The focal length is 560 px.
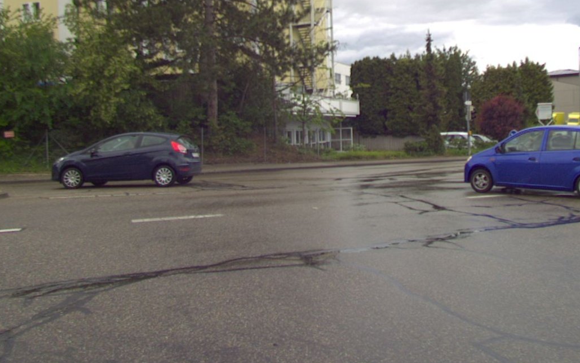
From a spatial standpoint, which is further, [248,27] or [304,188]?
[248,27]

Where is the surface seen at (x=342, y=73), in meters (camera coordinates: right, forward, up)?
(6.16, 64.72, 12.26)

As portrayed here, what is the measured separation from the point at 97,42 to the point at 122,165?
9.09 meters

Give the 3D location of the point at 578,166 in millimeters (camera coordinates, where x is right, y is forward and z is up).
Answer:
(5601, 10571, 268)

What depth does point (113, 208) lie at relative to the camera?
9424mm

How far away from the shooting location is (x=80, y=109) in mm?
24524

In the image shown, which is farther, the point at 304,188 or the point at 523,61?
the point at 523,61

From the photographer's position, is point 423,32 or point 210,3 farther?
point 423,32

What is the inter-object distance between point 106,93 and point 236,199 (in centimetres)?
1434

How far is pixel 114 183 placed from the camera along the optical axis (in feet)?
47.5

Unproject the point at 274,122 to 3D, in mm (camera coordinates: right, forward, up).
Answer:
(-708, 27778, 2859)

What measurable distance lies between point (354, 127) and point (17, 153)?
3635 cm

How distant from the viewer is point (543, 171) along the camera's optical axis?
438 inches

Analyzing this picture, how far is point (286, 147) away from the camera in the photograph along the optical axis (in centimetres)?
2748

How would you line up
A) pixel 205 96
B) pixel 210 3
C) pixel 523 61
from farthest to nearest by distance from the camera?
pixel 523 61
pixel 205 96
pixel 210 3

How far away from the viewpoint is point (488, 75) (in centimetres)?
4861

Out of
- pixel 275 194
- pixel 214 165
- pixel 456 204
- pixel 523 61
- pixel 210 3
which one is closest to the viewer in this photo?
pixel 456 204

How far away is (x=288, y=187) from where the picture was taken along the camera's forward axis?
39.8ft

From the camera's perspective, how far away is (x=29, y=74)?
2200 centimetres

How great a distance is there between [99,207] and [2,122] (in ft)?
55.7

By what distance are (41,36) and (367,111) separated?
1409 inches

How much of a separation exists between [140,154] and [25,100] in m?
9.03

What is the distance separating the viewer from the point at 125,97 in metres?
22.7
